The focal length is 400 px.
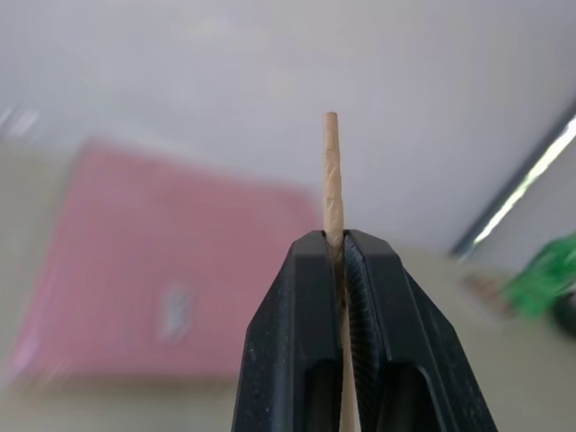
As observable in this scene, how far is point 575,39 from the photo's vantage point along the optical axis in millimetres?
746

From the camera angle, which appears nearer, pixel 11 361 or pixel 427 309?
pixel 427 309

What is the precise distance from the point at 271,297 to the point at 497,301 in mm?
550

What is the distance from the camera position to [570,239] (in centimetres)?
54.5

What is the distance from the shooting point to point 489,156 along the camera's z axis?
0.85 m

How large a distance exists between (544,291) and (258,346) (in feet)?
2.13

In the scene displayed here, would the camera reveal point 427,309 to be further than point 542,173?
No

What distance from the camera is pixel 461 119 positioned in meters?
0.79

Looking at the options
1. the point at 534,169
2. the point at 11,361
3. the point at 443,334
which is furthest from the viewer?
the point at 534,169

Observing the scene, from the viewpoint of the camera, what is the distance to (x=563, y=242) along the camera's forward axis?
1.801 feet

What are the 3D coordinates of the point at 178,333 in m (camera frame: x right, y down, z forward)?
(-0.081, 0.087, 0.294)

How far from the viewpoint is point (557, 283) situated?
0.56 m

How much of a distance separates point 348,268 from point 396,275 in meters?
0.01

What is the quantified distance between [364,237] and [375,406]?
3.5cm

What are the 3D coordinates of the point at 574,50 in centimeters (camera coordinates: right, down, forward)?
(56.3, -32.7, 75.3)

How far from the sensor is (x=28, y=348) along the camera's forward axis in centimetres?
25.1

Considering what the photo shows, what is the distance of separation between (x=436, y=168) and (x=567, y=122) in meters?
0.30

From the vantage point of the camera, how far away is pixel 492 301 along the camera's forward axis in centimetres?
52.4

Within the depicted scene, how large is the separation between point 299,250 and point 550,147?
0.98m

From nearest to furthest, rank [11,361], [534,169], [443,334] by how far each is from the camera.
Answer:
[443,334] < [11,361] < [534,169]

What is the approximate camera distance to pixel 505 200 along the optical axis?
36.64 inches

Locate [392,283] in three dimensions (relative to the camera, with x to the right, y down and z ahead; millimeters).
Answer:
(19, 12, 70)

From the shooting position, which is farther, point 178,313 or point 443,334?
point 178,313
